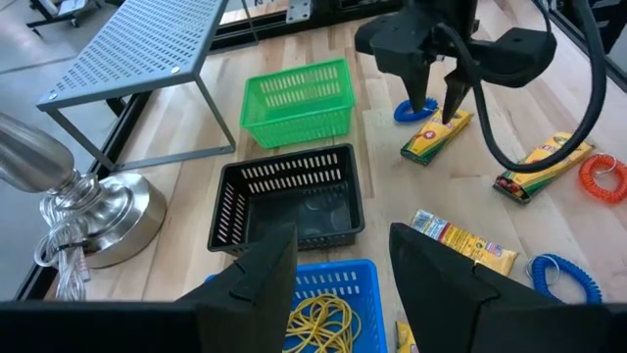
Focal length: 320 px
<question>Estimate the camera's range to the surface at (210, 314).</question>
<answer>about 3.9 centimeters</answer>
<question>Looking at this photo, what's the depth of the surface at (22, 163)?</question>
<answer>about 30.1 centimeters</answer>
<question>Compute the depth of the surface at (361, 322) in camera coordinates.</question>
<answer>about 28.3 centimeters</answer>
<question>Which would the camera see as farther away: the surface at (152, 20) or the surface at (495, 256)?</question>
<answer>the surface at (152, 20)</answer>
